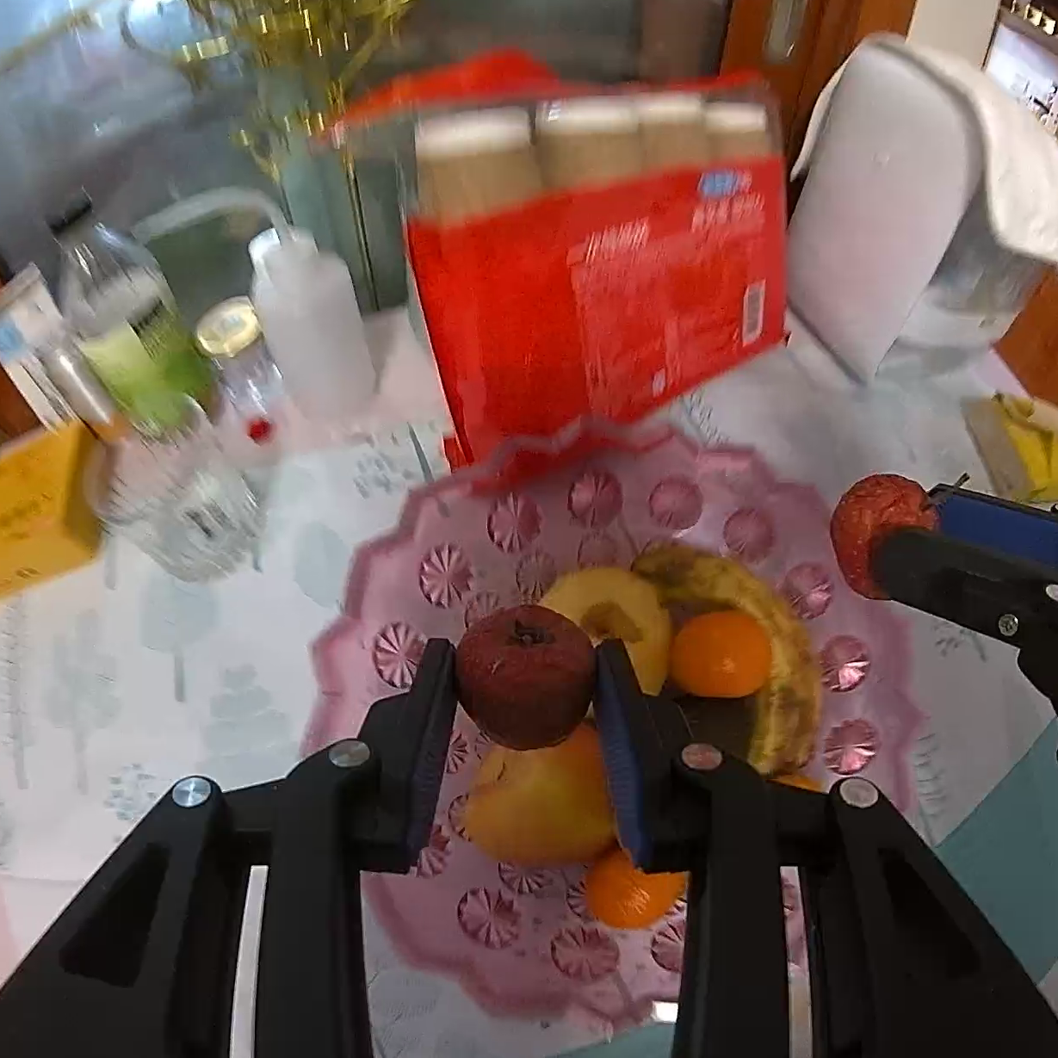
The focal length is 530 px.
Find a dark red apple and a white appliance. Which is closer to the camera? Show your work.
Dark red apple: at (525, 675), depth ≈ 10.5 cm
White appliance: at (916, 225), depth ≈ 24.2 cm
Compare the depths: 10.5 < 24.2
Answer: dark red apple
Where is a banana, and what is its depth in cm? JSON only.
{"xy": [795, 664], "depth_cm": 21.6}
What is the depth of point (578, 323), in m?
0.251
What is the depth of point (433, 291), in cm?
22.3
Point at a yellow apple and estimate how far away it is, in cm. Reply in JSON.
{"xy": [610, 615], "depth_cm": 22.2}
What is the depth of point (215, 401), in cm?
34.2
